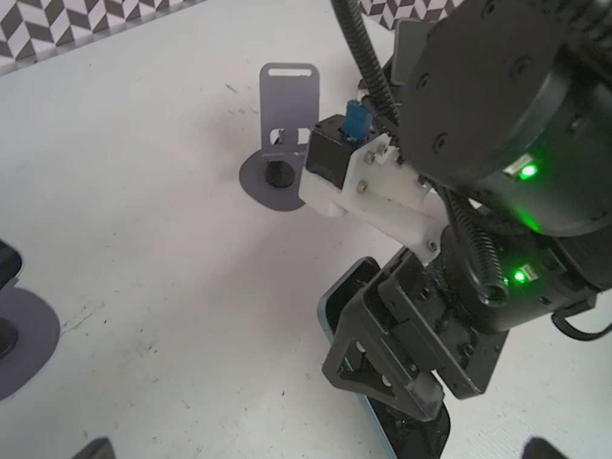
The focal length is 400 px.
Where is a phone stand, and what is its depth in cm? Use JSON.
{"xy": [290, 107], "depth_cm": 38.3}
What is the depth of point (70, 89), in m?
0.459
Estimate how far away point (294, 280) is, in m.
0.385
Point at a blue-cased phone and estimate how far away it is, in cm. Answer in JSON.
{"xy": [416, 449], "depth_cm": 27.2}
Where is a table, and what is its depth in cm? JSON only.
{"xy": [162, 271], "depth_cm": 36.3}
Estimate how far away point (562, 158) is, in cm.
10.1
